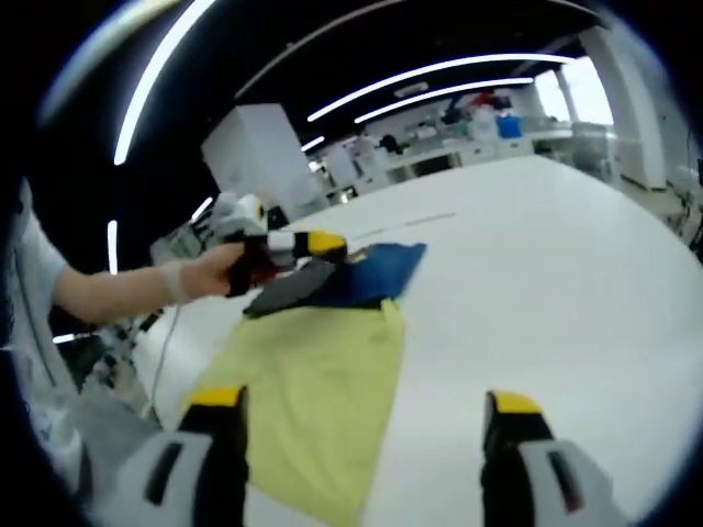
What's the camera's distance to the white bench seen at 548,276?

18 cm.

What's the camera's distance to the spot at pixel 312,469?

14 cm.

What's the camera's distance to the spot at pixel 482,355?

16 cm.

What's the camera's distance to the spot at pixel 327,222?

88 cm.

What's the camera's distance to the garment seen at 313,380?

22 cm.

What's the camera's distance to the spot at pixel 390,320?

24 cm.

